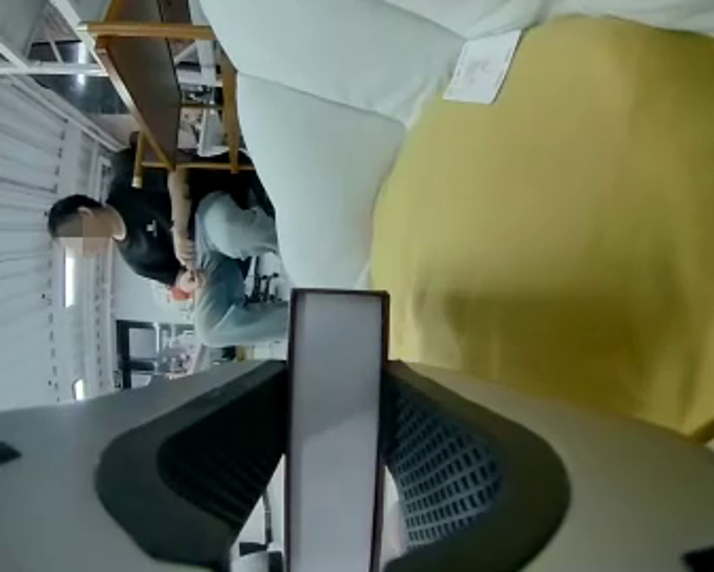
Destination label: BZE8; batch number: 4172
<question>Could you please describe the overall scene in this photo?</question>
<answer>The view is turned on its side and shows a gripper holding a flat, pale item with dark edges. Beyond it are a large mustard-yellow fabric item and pale padded surfaces. A person in a dark T-shirt sits in the background near some wooden furniture, inside a bright room.</answer>
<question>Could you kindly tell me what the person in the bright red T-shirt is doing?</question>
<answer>Sitting, but the T-shirt is dark.</answer>
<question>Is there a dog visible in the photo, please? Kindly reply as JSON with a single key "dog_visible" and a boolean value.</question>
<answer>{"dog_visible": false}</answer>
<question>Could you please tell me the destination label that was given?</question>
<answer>BZE8</answer>
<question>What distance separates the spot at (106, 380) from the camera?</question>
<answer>165.4 inches</answer>
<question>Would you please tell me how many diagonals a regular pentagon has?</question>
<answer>A regular pentagon has five diagonals.</answer>
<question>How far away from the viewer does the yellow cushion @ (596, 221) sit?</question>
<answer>5.5 inches</answer>
